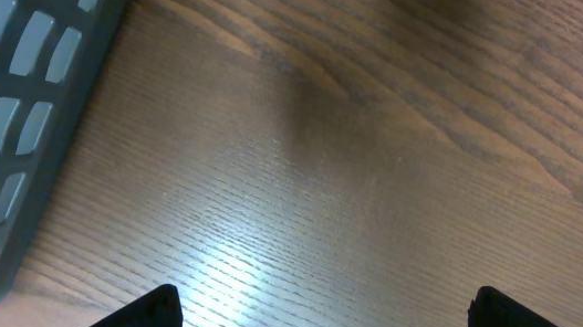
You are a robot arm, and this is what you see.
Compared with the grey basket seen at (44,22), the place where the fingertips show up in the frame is lower.
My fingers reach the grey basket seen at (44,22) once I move 110mm to the left, 66mm up and 83mm forward.
